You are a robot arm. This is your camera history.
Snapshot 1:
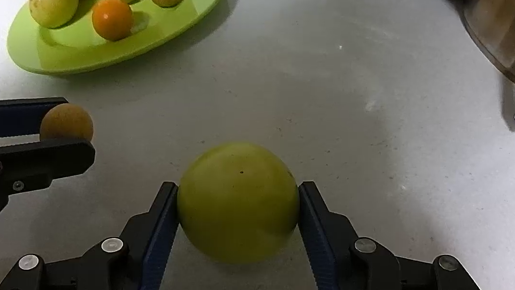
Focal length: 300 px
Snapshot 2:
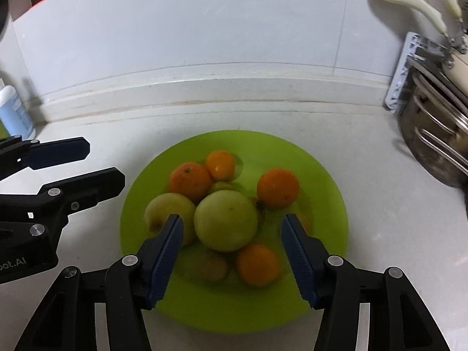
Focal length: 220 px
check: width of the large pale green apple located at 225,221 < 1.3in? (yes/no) no
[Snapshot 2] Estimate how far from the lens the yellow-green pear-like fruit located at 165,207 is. 6.4in
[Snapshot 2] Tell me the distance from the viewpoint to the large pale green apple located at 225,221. 6.0in
